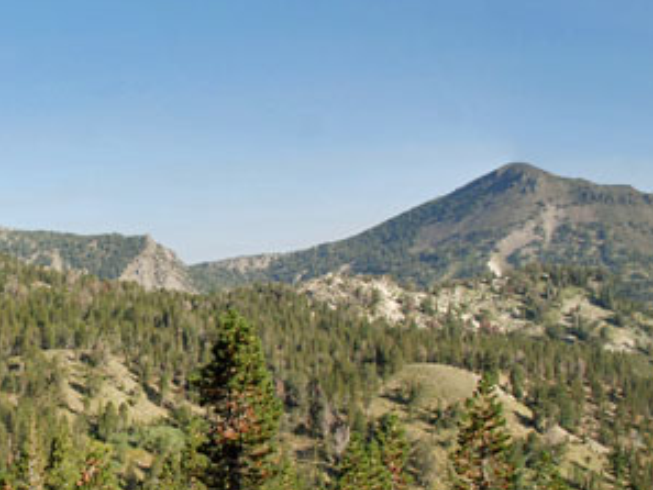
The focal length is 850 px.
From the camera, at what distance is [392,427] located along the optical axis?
65001 millimetres

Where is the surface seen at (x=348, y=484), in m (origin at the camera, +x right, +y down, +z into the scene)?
(2.41, 16.96, 62.70)

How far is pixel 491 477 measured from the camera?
47.9 m

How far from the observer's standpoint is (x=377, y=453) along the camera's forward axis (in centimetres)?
6985

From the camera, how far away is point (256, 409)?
3549 cm

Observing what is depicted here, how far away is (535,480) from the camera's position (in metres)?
46.2

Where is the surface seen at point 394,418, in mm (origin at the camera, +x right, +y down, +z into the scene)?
(5729, 12679, 63669)

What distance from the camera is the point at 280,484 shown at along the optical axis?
235 feet

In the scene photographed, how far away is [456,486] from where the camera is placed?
165 ft

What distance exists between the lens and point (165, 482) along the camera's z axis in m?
81.7

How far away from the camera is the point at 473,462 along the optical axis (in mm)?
47130
